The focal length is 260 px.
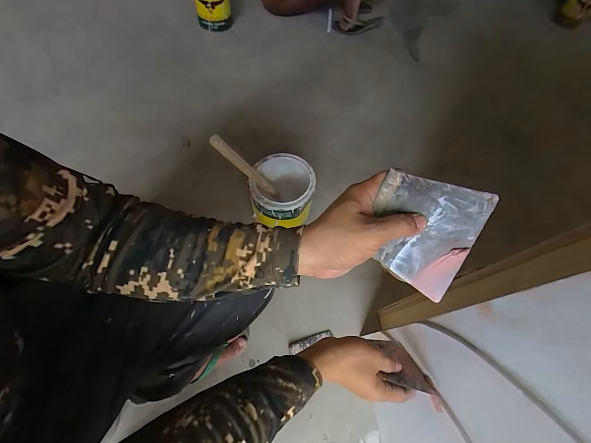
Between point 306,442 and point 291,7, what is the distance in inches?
60.78

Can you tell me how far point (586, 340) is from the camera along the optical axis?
206 mm

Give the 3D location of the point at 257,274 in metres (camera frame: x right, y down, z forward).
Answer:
(-0.038, 0.054, 0.267)

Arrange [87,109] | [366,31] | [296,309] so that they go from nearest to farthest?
[296,309], [87,109], [366,31]

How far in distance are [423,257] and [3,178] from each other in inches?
14.14

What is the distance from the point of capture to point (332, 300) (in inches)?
28.58

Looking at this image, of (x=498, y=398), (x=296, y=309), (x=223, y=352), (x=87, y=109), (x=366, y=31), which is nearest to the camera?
(x=498, y=398)

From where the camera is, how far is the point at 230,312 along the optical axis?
334 millimetres

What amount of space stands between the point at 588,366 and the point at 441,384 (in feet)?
0.662

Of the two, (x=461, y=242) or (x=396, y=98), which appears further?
(x=396, y=98)

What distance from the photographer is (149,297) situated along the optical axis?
0.285 meters

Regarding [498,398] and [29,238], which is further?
[498,398]

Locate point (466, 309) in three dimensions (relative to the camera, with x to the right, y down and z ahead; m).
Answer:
(0.212, 0.110, 0.327)

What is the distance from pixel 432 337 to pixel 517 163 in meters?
1.038

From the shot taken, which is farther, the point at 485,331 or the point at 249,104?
the point at 249,104

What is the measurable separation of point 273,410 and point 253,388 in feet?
0.106

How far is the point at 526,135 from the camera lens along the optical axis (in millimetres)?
1043

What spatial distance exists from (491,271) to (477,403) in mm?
160

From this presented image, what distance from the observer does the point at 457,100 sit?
41.79 inches

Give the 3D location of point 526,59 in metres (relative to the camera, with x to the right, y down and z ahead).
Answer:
(0.986, -0.689, 1.128)

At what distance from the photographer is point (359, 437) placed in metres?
0.594

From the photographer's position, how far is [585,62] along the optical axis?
1.176 metres

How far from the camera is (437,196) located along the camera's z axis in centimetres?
25.3
